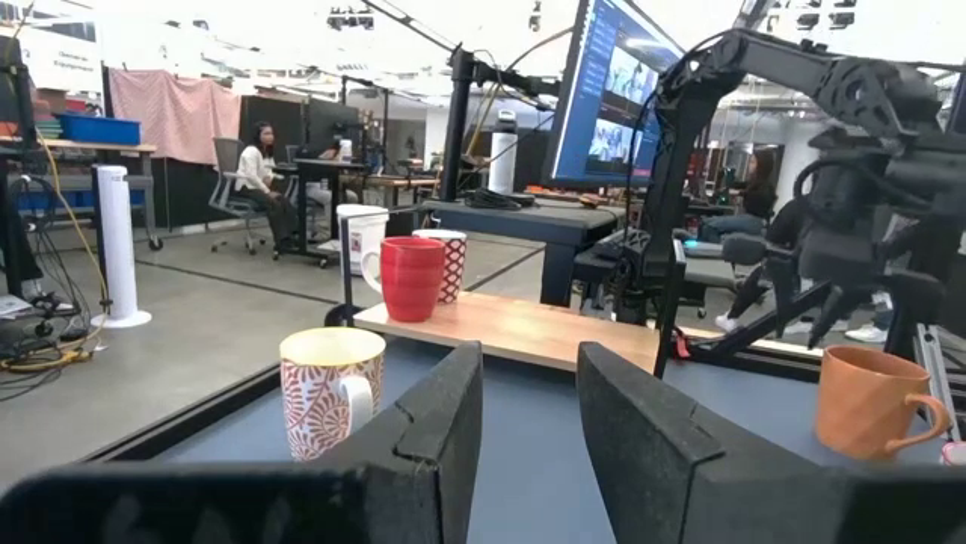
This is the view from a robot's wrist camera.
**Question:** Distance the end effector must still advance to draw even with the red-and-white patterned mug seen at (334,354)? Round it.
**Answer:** 24 cm

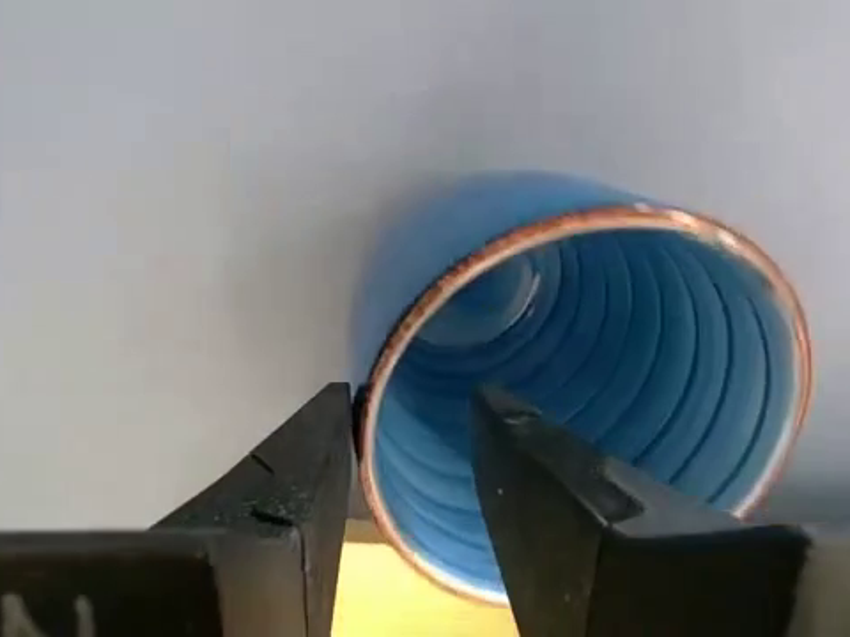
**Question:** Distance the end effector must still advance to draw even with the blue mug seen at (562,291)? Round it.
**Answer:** 7 cm

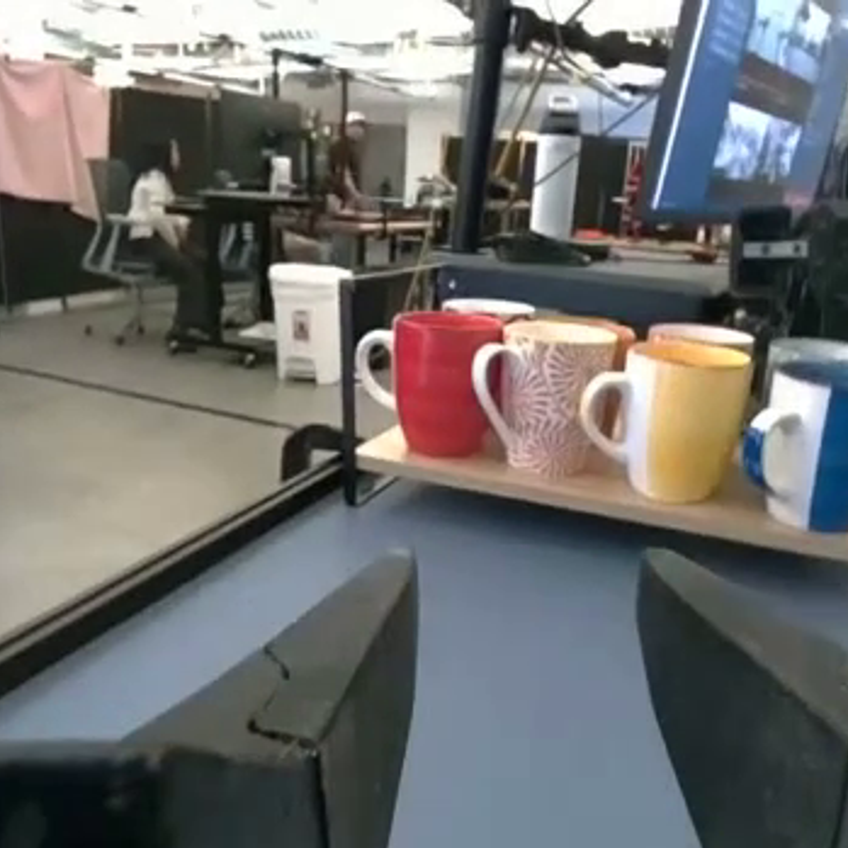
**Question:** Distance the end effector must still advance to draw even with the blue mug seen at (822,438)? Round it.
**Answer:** 37 cm

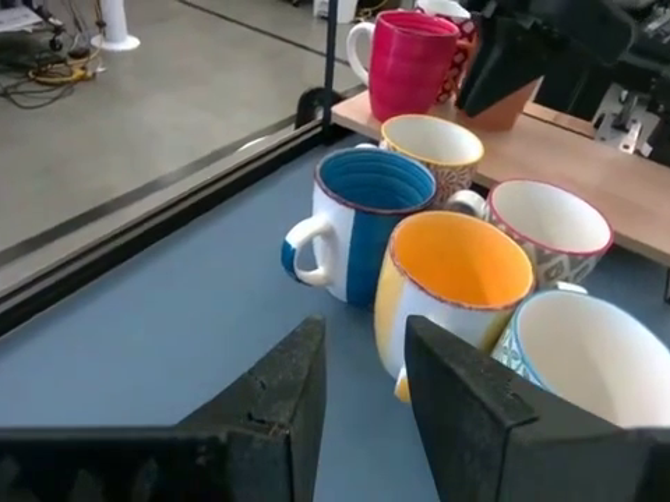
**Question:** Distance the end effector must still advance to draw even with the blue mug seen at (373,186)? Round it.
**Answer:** 25 cm

